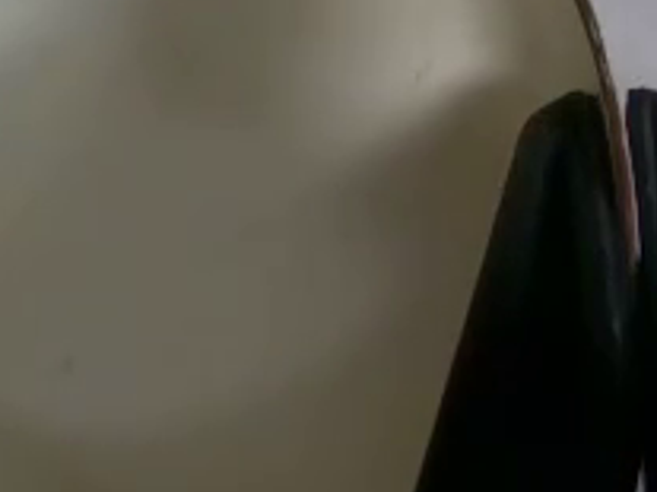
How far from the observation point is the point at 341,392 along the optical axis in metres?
0.145

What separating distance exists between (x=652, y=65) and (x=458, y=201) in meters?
0.046

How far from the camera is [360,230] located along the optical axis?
0.475ft

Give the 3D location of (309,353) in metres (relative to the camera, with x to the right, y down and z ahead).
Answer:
(-0.002, 0.014, 0.147)

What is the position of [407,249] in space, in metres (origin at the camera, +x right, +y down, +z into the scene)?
(0.011, 0.000, 0.142)

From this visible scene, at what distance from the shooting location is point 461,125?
5.37 inches

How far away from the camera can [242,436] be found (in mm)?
150

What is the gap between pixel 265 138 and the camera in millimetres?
152

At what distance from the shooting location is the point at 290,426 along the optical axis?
14.7 centimetres

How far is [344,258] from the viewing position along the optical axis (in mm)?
146

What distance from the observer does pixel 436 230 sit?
0.458 ft

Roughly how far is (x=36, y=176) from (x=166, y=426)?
0.043 meters

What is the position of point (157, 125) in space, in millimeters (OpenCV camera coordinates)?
(-24, -18, 159)

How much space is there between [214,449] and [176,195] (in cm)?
3.6

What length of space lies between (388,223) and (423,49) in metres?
0.024

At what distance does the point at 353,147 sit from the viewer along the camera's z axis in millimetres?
145

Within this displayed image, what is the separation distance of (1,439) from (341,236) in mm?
57

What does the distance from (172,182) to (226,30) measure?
2.3 centimetres
